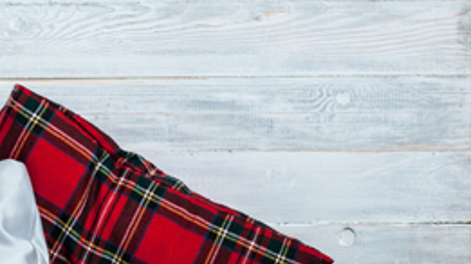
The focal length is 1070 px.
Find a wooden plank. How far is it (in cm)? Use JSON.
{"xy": [392, 257], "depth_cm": 153.0}
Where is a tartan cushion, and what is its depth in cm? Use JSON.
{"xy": [138, 226], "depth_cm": 139.8}
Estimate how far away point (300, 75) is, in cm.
149.6
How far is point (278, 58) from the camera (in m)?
1.494
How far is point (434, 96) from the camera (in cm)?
148.8
